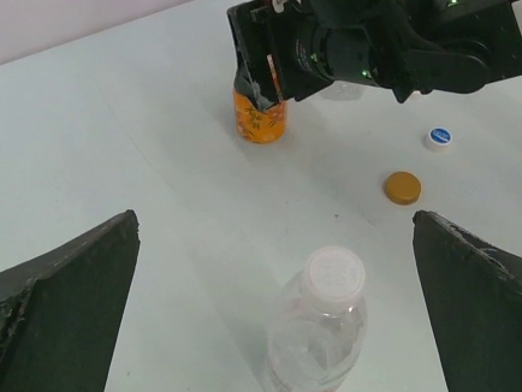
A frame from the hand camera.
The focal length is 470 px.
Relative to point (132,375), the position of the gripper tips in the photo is higher.
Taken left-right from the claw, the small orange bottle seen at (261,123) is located 1.9 cm to the left.
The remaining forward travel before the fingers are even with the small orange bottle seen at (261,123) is 30.5 cm.
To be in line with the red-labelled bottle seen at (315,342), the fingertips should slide 2.3 cm to the right.
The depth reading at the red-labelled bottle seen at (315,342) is 27.9 cm.
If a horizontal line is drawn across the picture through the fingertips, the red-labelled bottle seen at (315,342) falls below it.
